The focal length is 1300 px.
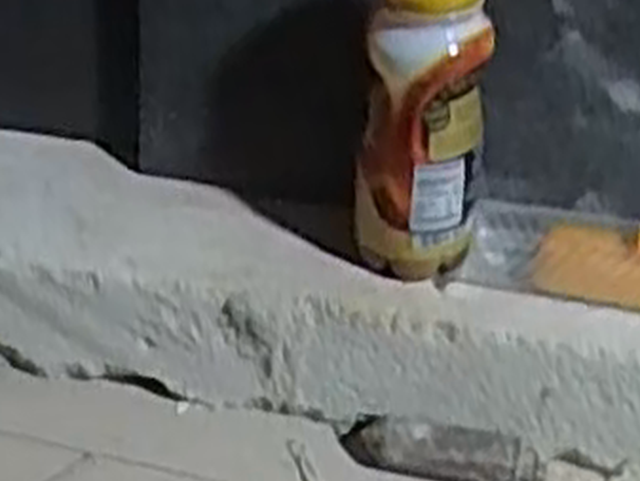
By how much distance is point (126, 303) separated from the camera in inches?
23.10

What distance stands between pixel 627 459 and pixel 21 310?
0.283 metres

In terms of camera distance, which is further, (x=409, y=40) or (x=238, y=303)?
(x=238, y=303)

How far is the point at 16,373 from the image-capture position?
2.086 ft

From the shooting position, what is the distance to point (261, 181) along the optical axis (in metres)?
0.635

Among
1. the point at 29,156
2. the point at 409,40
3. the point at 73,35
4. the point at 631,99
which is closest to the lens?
the point at 409,40

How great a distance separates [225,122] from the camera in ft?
2.034

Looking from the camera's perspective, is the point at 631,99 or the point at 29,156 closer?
the point at 631,99

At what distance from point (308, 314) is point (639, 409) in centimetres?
14.5

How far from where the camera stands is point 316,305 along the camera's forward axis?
1.858ft

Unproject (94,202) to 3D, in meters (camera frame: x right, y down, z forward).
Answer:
(-0.110, -0.018, 0.629)

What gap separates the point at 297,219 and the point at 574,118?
0.137 m

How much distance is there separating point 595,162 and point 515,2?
0.077 metres

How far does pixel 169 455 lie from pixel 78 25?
1.186 ft

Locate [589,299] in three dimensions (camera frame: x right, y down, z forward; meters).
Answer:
(0.113, 0.025, 0.557)

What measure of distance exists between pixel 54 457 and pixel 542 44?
0.288 m

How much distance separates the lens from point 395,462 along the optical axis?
1.895 feet

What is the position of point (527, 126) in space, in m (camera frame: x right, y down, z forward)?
(0.092, -0.050, 0.590)

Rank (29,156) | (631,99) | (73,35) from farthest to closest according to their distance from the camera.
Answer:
1. (73,35)
2. (29,156)
3. (631,99)

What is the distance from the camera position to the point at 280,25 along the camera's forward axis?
23.47 inches

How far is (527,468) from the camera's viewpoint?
22.56 inches

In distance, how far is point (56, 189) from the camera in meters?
0.640

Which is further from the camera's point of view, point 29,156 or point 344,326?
point 29,156
